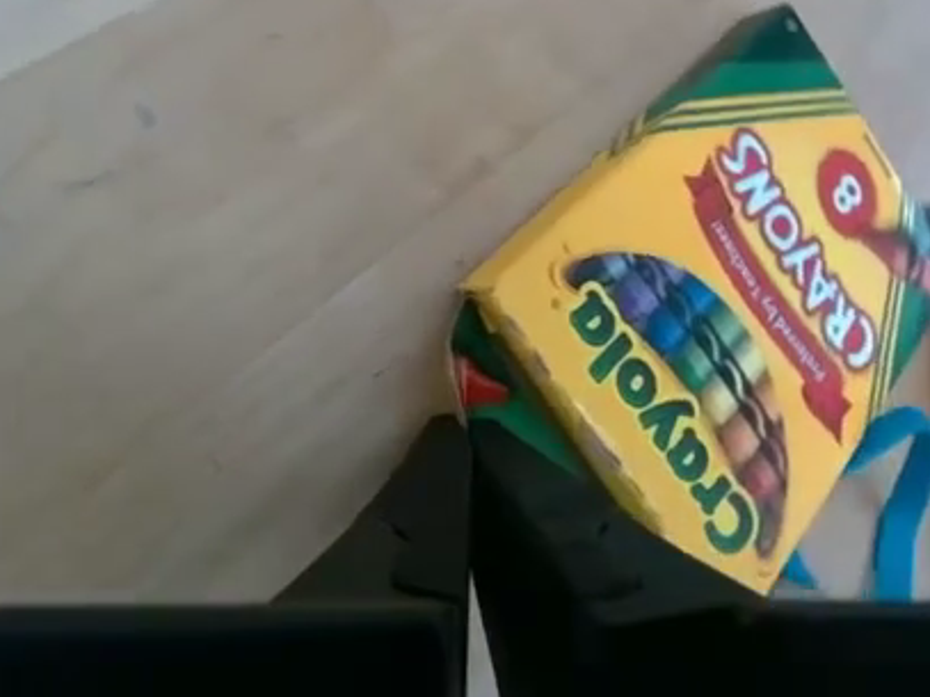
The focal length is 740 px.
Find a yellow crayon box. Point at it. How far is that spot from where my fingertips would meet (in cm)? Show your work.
Where the fingertips would meet: pixel (465, 443), depth ≈ 11.0 cm
Yellow crayon box: pixel (693, 295), depth ≈ 11.4 cm
Forward = object depth − fingertip depth = 11.4 − 11.0 = 0.4 cm
Right of the fingertips ≈ 3.6 cm
Down from the fingertips ≈ -2.2 cm
Total distance = √(forward² + right² + down²) = √(0.4² + 3.6² + (-2.2)²) = 4.2 cm
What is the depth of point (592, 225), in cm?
11.0
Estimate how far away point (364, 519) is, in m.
0.073
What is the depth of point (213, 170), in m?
0.099
